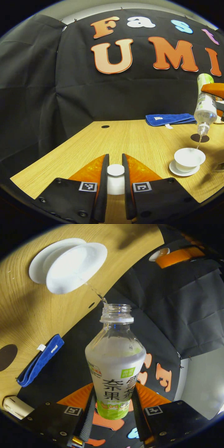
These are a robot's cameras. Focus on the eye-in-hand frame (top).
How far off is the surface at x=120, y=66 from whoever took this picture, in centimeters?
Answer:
62.8
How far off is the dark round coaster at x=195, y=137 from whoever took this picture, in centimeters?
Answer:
33.5
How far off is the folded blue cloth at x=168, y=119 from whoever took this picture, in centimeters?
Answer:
58.9
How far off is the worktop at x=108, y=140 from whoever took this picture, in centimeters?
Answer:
47.3
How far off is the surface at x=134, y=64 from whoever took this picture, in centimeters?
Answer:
60.1
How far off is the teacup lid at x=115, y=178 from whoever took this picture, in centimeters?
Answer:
8.7
